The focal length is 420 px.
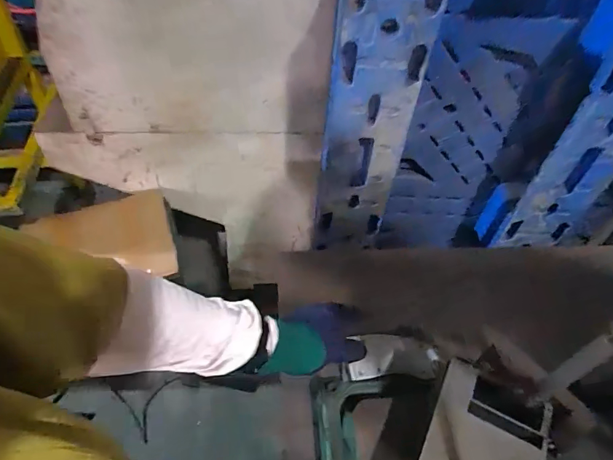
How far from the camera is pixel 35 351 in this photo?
0.894 ft

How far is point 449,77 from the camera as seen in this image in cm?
80.2

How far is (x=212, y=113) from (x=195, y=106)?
39 mm

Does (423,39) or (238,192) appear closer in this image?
(423,39)

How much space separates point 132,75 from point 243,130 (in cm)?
25.3

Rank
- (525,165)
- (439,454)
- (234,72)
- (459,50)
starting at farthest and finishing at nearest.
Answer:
(525,165) → (234,72) → (459,50) → (439,454)

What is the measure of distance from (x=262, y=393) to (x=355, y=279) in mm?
683

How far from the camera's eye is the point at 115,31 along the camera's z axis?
29.95 inches

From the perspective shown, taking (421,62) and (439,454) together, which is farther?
(421,62)

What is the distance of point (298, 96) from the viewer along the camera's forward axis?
34.44 inches

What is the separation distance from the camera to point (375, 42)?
651 millimetres

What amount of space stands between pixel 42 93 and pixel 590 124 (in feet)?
4.771

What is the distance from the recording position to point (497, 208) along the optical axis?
1.057 metres

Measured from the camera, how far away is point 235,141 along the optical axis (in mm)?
982

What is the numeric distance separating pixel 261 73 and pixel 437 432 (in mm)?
697

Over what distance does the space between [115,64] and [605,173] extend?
3.215 ft

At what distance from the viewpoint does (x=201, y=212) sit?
3.781 feet

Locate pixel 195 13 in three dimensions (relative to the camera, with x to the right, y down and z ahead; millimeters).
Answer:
(-200, -384, 741)

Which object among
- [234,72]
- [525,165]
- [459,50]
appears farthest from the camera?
[525,165]

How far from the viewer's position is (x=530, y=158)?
0.953m

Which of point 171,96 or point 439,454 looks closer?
point 439,454

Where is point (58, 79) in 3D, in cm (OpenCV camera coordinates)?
(-50.9, -30.8, 84.0)

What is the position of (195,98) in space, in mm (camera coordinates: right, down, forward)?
(-240, -281, 890)
